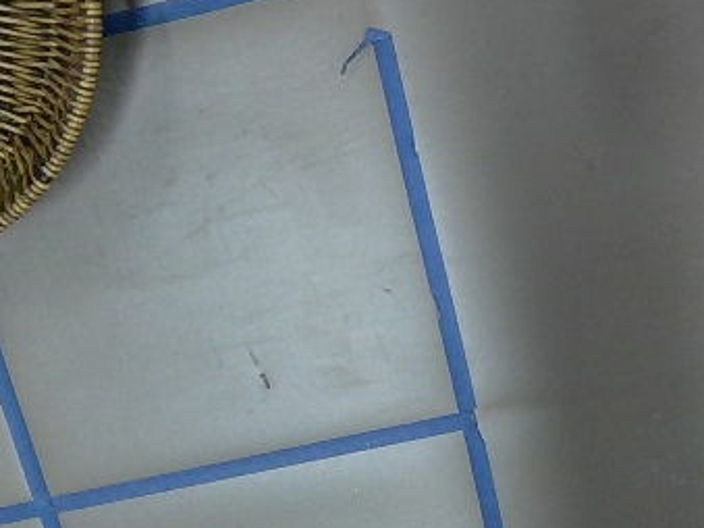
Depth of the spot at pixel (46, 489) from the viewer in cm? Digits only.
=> 55.4
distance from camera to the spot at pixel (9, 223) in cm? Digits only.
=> 47.2
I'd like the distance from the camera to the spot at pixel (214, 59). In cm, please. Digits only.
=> 48.1
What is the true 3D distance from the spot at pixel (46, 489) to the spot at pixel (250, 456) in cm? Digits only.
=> 11.5
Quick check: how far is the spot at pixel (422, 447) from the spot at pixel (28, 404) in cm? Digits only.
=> 21.3
